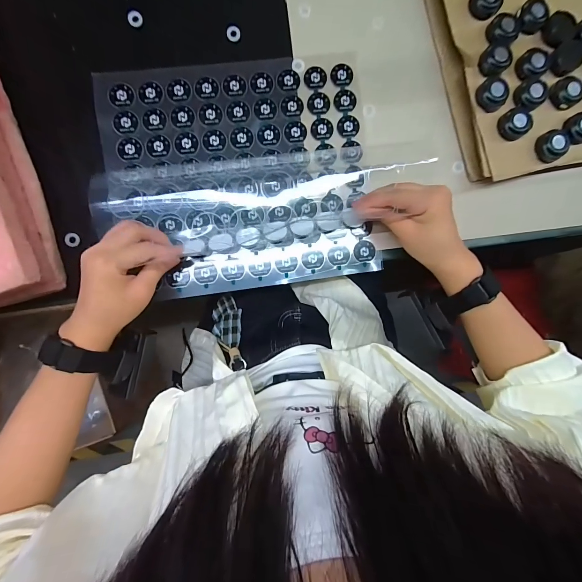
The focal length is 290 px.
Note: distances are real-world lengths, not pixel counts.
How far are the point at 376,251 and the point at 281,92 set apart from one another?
0.20m

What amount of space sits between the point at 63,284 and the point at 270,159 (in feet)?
0.82

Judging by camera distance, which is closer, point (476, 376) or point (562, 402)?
point (562, 402)

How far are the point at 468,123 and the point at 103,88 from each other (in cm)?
38.7

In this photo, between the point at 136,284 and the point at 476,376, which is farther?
the point at 476,376

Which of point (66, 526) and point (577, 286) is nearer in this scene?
point (66, 526)

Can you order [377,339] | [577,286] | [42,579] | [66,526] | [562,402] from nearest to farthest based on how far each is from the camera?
[42,579]
[66,526]
[562,402]
[377,339]
[577,286]

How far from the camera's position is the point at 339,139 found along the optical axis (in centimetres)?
31.4

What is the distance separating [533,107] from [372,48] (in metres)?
0.18

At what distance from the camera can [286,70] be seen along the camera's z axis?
1.014ft

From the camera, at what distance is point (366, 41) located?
0.32 meters

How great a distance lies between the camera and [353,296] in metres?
0.43

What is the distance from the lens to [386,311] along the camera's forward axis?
493 mm

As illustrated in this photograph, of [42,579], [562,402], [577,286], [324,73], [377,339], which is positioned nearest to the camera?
[42,579]

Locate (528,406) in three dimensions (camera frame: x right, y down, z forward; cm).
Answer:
(21.8, 10.6, 26.4)

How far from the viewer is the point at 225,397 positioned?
24.3 centimetres

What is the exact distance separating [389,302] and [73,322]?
42.6 centimetres

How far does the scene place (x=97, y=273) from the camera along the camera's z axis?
0.807 feet

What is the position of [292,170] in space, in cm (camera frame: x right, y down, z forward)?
(0.1, -13.1, 31.1)

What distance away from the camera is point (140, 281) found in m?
0.26

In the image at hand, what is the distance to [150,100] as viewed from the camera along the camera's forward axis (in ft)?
0.99

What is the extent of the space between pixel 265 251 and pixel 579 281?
1.939 ft

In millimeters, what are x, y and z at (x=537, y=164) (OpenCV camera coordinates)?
(262, -135, 305)
